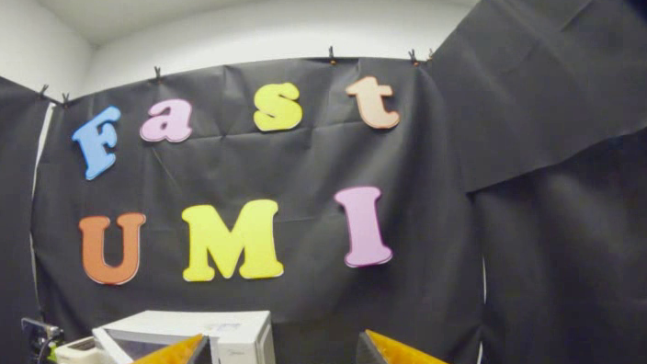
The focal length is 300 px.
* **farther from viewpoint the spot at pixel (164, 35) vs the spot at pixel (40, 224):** the spot at pixel (164, 35)
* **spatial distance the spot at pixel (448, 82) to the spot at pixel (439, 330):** 112.8cm
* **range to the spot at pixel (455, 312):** 91.4cm
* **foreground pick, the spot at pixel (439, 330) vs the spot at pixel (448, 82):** the spot at pixel (439, 330)
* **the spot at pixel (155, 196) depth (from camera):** 98.7cm
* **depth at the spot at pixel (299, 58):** 127.5cm
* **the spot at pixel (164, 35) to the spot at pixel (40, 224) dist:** 163.3cm
